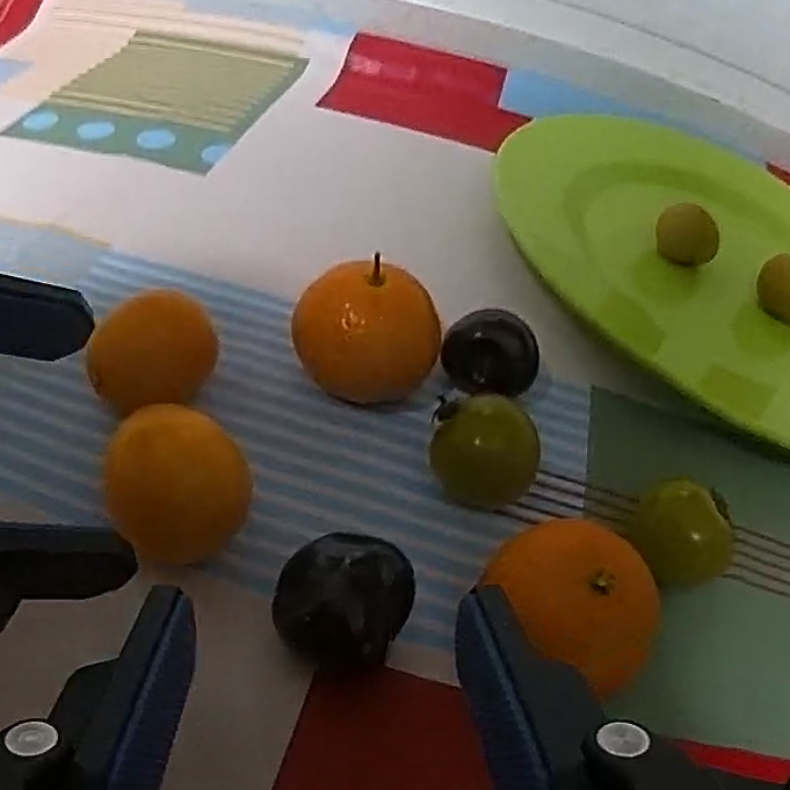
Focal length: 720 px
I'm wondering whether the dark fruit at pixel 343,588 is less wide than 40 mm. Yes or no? Yes
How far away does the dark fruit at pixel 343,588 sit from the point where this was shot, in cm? Approximately 13.6 cm.
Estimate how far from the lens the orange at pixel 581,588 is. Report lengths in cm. Around 13.1 cm.
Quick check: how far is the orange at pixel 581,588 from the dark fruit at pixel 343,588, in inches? Roughly 1.8 in.
